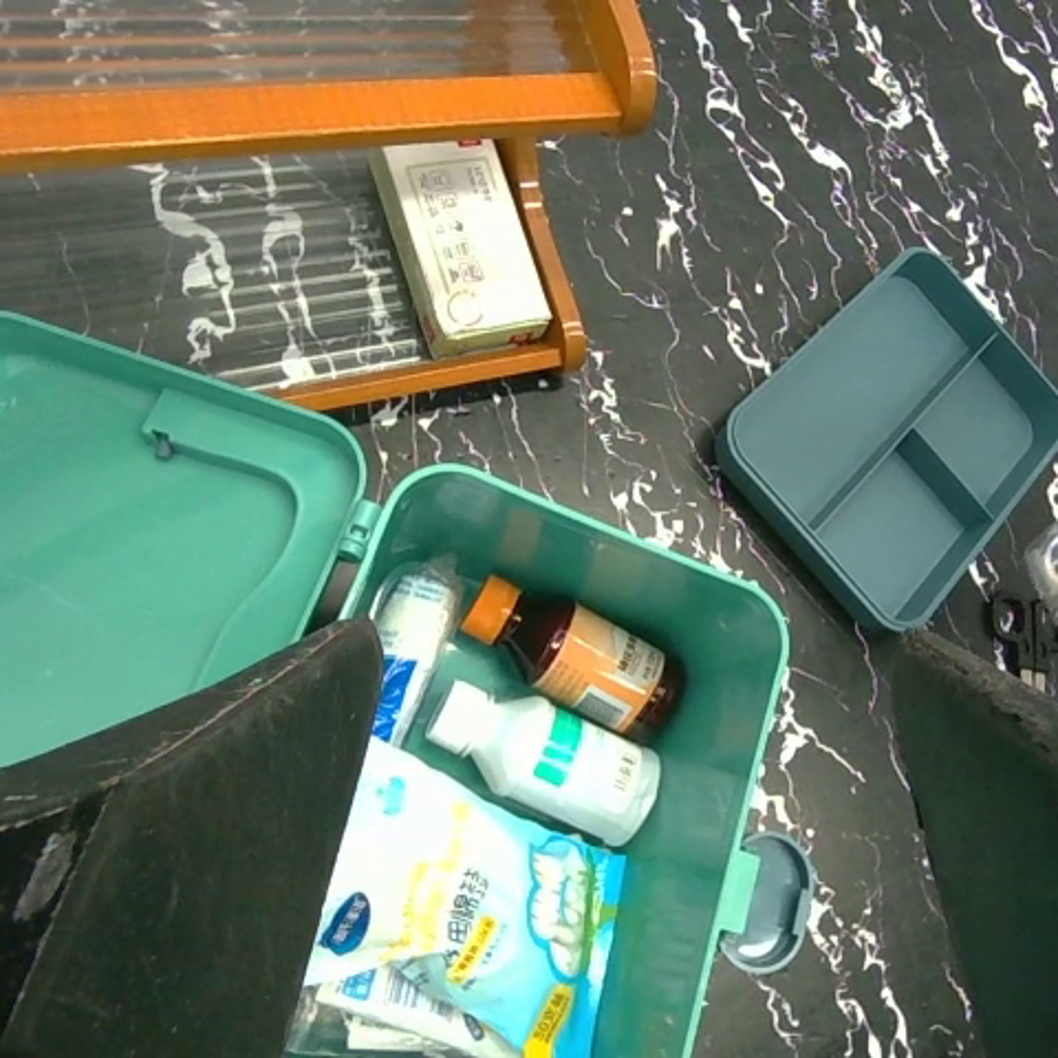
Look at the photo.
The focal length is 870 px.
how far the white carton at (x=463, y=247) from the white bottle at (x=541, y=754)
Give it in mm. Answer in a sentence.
The distance from the white carton at (x=463, y=247) to the white bottle at (x=541, y=754) is 238 millimeters.

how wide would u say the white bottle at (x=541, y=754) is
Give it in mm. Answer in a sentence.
The white bottle at (x=541, y=754) is approximately 42 millimeters in width.

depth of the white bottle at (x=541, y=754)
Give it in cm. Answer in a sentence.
In camera coordinates, the white bottle at (x=541, y=754) has a depth of 36.2 centimeters.

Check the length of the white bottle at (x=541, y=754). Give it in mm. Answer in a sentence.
The object referred to as the white bottle at (x=541, y=754) is roughly 99 millimeters long.

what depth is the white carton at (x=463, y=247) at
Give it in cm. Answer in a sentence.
The depth of the white carton at (x=463, y=247) is 41.1 centimeters.

